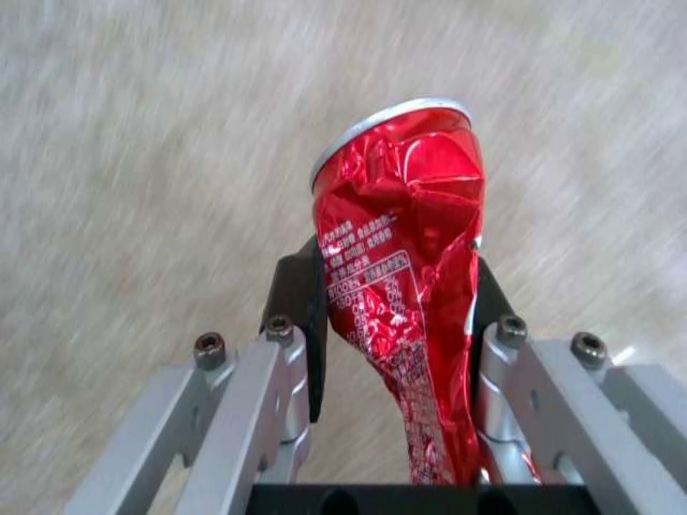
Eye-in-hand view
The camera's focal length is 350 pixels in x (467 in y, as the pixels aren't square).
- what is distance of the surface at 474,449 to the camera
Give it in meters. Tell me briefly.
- That's 0.094 m.
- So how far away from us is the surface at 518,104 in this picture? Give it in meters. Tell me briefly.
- I'd estimate 0.304 m.
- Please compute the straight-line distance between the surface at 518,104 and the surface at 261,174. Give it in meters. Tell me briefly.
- The distance is about 0.225 m.
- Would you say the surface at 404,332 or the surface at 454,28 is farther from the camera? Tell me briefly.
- I'd go with the surface at 454,28.
